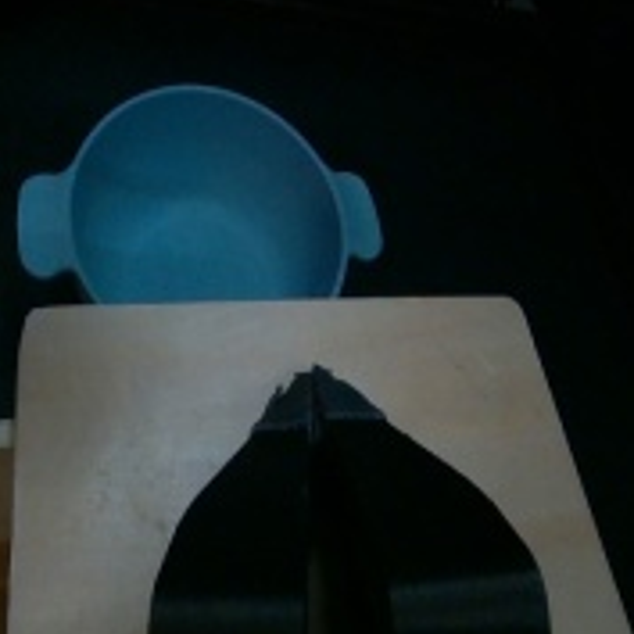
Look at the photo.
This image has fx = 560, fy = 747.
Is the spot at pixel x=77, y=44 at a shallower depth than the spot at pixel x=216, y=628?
no
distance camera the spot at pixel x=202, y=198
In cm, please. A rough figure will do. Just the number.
37
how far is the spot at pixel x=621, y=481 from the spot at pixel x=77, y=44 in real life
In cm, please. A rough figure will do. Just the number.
45
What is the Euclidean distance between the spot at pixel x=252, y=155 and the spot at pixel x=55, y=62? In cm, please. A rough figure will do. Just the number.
17
